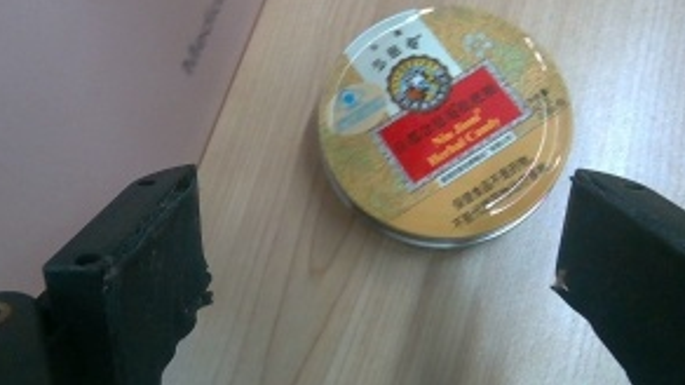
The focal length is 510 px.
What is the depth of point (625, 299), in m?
0.082
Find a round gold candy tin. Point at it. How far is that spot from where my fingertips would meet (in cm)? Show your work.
Where the fingertips would meet: pixel (379, 217), depth: about 11.4 cm
Round gold candy tin: pixel (446, 118), depth: about 14.3 cm
Ahead = object depth - fingertip depth = 14.3 - 11.4 = 2.9 cm
Right of the fingertips: about 2.2 cm
Down from the fingertips: about -2.6 cm
Straight-line distance = sqrt(ahead^2 + right^2 + down^2) = sqrt(2.9^2 + 2.2^2 + (-2.6)^2) = 4.5 cm
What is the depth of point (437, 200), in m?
0.137
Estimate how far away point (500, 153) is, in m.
0.138
